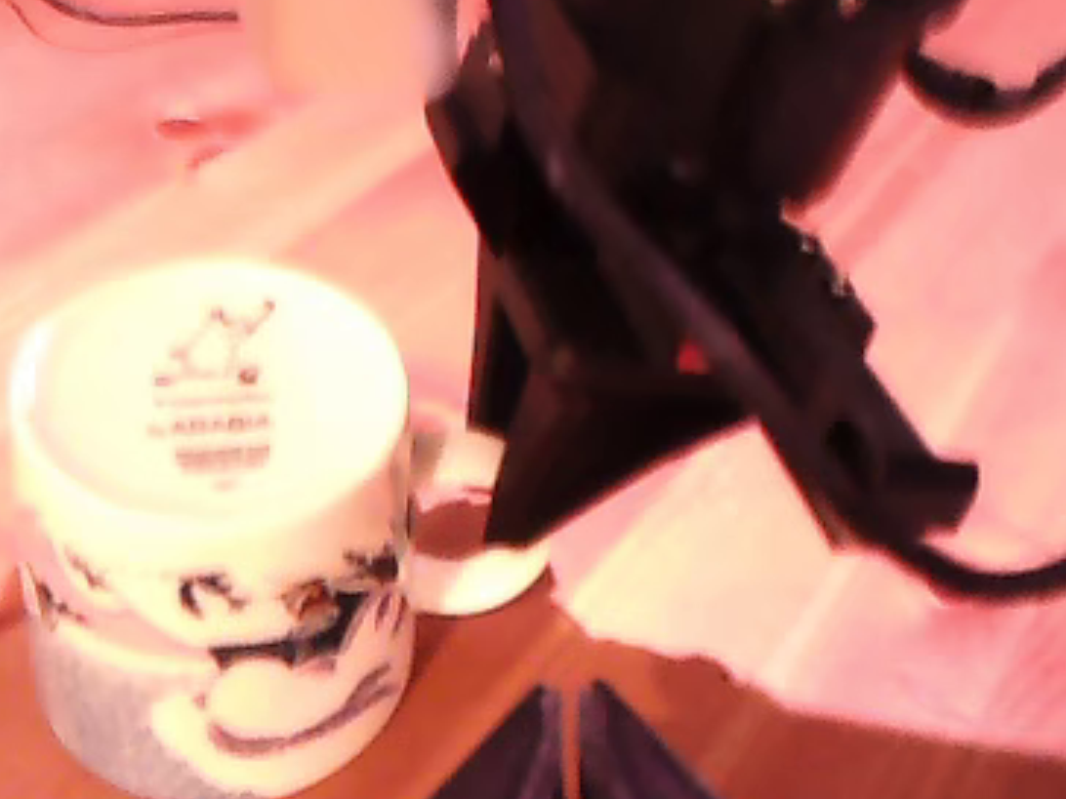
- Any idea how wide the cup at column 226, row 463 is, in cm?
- My estimate is 10.5 cm.
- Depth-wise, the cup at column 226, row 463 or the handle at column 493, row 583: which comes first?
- The cup, it seems.
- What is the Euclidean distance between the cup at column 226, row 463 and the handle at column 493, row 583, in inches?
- approx 3.8 in
